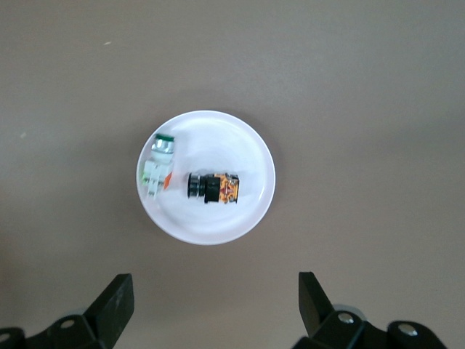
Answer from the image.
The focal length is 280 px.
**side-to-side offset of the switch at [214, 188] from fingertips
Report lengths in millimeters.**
13 mm to the left

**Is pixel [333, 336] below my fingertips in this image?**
yes

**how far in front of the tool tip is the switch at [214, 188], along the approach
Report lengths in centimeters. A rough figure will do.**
21 cm

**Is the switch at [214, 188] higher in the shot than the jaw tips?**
yes

